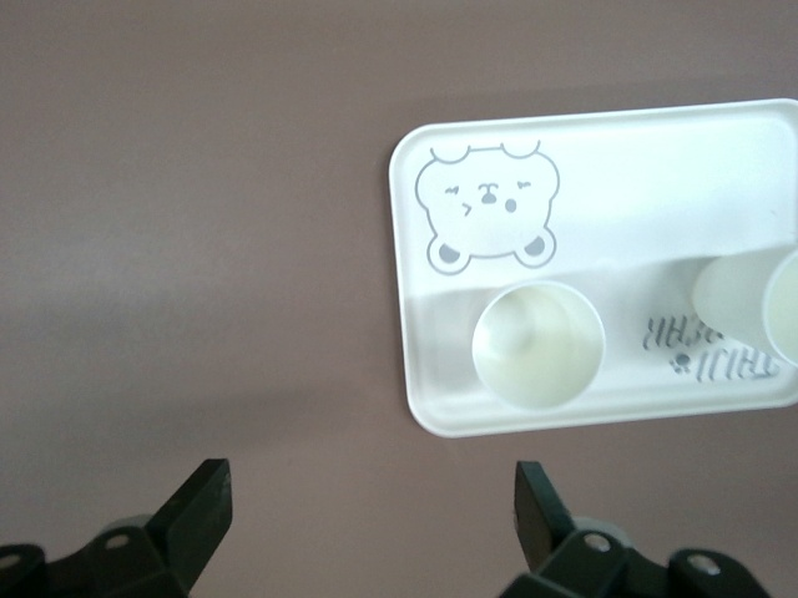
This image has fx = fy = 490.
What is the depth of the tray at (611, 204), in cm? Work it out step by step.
Physical size ≈ 22.3 cm
Opposite edges: (591, 115), (613, 420)
Apparent size = √((613 − 591)² + (420 − 115)²) = 306 px
Distance = focal length × physical size / apparent size = 490 × 22.3 / 306 = 35.7 cm
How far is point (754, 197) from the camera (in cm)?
34.9
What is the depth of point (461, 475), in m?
0.368
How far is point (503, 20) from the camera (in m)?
0.334
